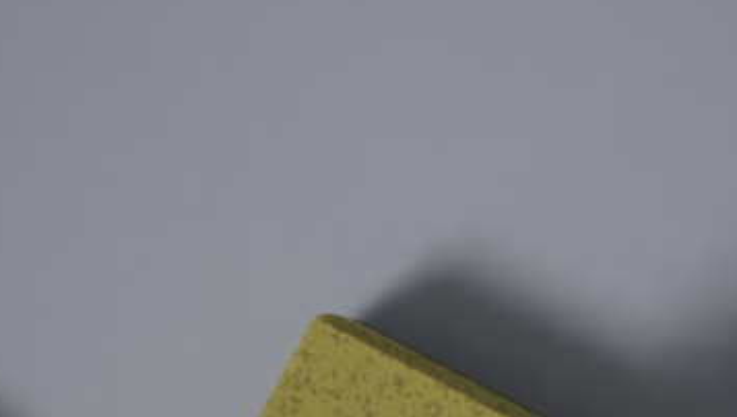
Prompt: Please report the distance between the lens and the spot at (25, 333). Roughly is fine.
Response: 21 centimetres.

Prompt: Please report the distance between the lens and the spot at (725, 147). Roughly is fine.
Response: 18 centimetres.

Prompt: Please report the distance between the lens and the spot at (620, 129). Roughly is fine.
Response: 19 centimetres.

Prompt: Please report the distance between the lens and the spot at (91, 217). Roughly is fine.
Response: 21 centimetres.

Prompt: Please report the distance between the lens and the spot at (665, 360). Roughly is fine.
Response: 18 centimetres.

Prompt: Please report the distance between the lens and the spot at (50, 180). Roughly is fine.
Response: 22 centimetres.

